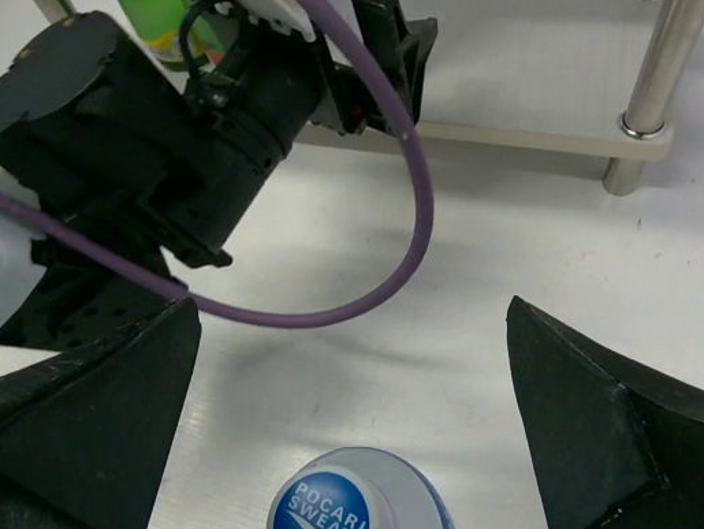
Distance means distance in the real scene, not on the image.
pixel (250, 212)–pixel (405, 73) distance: 0.21 m
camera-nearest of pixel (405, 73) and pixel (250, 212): pixel (405, 73)
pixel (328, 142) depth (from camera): 0.49 m
